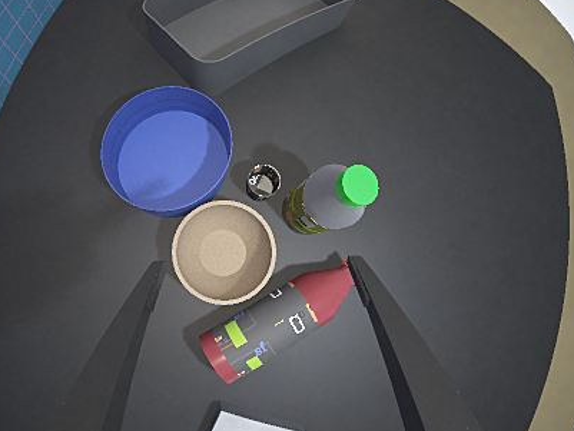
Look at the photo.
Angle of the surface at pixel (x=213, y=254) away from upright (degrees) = 90
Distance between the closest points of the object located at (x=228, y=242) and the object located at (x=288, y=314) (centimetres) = 1.2
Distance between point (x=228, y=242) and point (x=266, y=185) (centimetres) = 7.7
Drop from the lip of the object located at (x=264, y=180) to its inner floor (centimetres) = 3.1
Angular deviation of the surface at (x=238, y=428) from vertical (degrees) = 90
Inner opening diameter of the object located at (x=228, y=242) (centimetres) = 9.2
